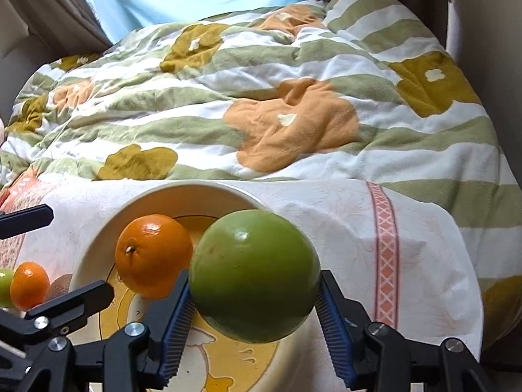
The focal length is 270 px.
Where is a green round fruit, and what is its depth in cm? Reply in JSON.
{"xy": [255, 274], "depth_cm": 8.8}
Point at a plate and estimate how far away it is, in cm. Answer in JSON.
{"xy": [95, 241], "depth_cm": 21.2}
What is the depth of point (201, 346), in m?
0.174
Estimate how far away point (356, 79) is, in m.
0.497
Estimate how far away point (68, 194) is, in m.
0.318
